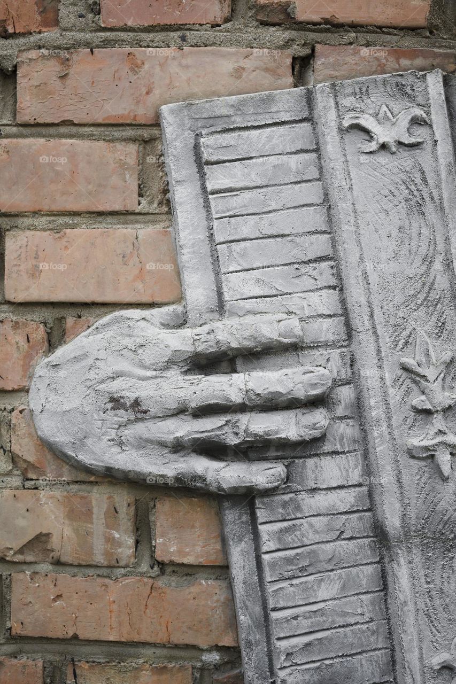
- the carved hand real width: 6 inches
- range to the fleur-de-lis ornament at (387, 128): 28 inches
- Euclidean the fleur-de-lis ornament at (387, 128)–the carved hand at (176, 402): 12 inches
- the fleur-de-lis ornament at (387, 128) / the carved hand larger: the carved hand
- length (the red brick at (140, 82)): 10 inches
